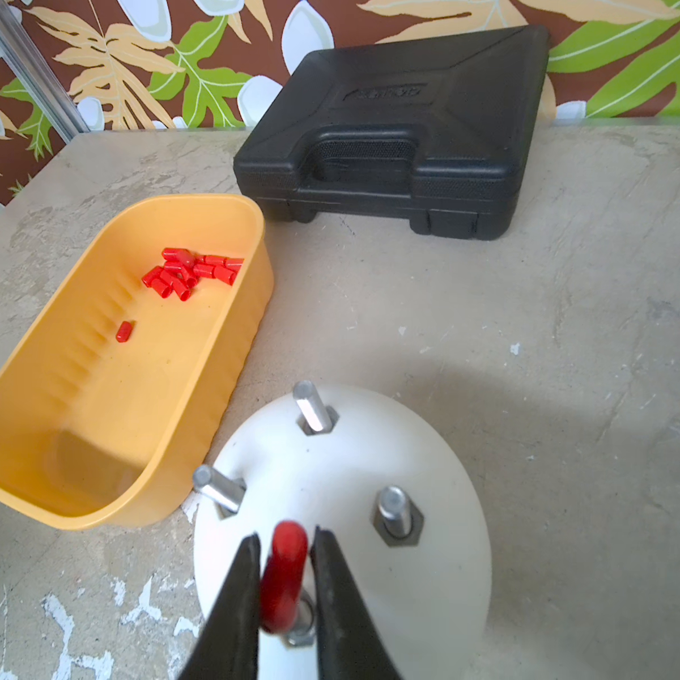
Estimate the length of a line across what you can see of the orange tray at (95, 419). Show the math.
Physical span ≈ 24.5 cm
Edges: (48, 524), (197, 195)
Apparent span = √((197 − 48)² + (524 − 195)²) = 361 px
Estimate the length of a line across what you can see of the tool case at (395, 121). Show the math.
Physical span ≈ 22.5 cm
Edges: (268, 109), (531, 135)
Apparent span = √((531 − 268)² + (135 − 109)²) = 264 px
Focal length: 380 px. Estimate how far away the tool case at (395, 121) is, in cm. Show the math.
Depth = focal length × physical span ÷ apparent span = 380 × 22.5 ÷ 264 = 32.4 cm
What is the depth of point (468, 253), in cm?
29.5
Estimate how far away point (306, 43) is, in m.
0.421
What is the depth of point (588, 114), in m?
0.360
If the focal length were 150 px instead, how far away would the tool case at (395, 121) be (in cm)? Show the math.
Depth = focal length × physical span ÷ apparent span = 150 × 22.5 ÷ 264 = 12.8 cm
